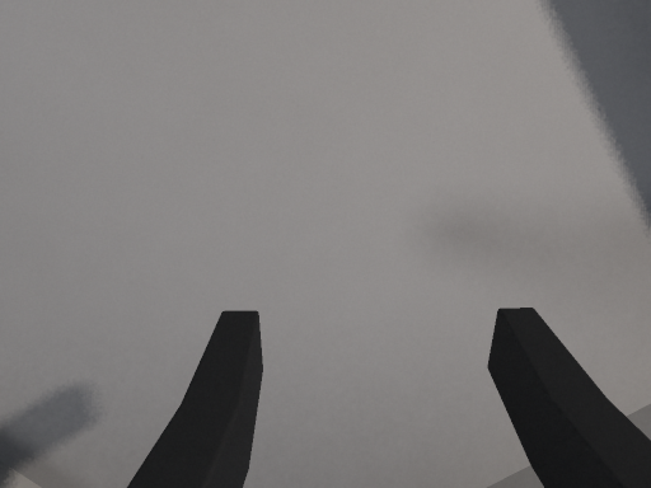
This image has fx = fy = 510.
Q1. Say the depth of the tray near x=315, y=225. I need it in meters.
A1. 0.154 meters.

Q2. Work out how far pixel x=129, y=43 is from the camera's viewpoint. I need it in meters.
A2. 0.128 meters.

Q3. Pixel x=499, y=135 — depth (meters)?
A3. 0.145 meters.

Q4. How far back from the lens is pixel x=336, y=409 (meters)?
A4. 0.187 meters.

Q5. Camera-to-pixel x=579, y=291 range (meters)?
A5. 0.170 meters.

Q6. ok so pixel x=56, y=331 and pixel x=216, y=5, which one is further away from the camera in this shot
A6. Pixel x=56, y=331.

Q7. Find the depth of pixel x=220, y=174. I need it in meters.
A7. 0.145 meters.

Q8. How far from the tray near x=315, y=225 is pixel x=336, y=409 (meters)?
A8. 0.075 meters.

